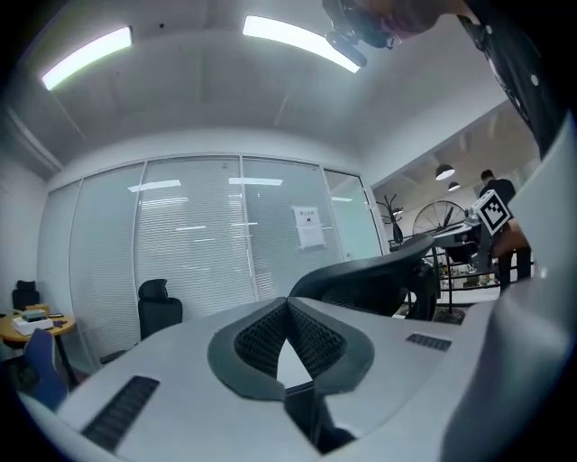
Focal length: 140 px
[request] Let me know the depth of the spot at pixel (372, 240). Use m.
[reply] roughly 1.88 m
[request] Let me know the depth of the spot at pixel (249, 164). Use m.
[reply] roughly 1.36 m
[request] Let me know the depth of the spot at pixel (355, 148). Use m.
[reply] roughly 2.32 m
